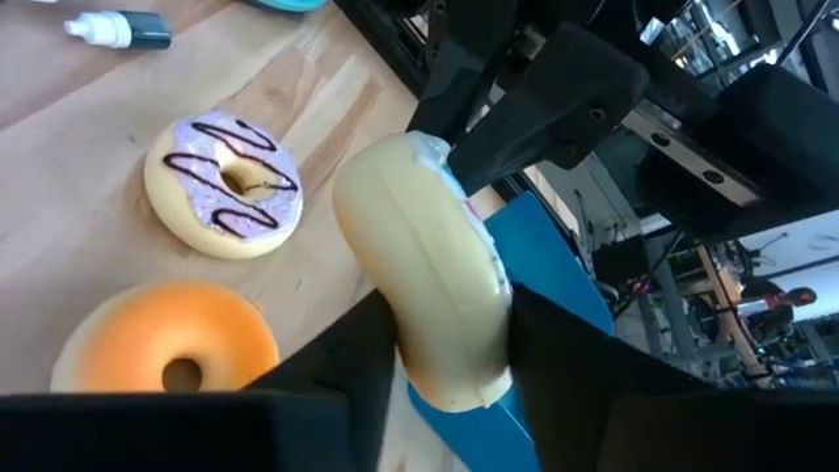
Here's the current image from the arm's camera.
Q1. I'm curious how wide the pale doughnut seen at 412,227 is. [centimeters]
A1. roughly 2.7 cm

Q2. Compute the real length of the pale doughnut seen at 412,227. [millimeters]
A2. roughly 67 mm

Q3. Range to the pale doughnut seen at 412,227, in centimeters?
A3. roughly 9.2 cm

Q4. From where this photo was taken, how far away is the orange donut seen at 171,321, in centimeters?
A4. roughly 16.7 cm

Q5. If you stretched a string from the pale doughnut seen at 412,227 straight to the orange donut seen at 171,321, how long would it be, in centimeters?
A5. roughly 12.7 cm

